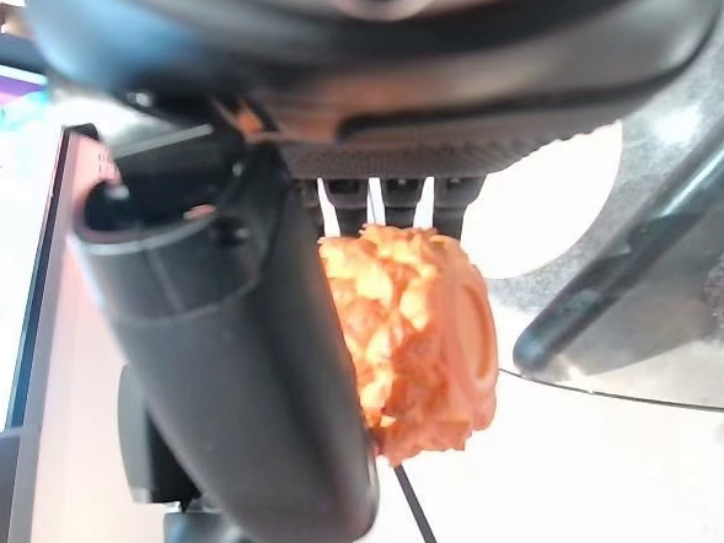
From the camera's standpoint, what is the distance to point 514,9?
0.04 meters

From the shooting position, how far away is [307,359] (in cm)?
5.9

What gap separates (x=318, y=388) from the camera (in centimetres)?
6.2

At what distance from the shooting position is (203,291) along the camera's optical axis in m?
0.05

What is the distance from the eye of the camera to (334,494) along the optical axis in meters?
0.07

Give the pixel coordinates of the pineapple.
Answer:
(416,344)

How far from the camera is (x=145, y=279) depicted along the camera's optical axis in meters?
0.04

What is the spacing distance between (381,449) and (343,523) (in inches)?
1.12

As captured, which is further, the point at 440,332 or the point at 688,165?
the point at 688,165

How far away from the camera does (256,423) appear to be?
0.191ft

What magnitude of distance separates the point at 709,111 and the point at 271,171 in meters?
0.29

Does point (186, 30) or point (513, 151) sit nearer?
point (186, 30)

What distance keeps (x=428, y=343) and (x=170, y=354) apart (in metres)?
0.08

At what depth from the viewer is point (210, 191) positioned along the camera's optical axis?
0.05 meters

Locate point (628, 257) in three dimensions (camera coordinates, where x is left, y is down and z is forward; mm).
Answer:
(-176, -9, 245)

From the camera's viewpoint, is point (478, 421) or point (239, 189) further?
point (478, 421)

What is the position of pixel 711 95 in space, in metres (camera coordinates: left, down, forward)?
(-0.209, -0.106, 0.222)

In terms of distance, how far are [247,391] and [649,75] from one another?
0.234ft
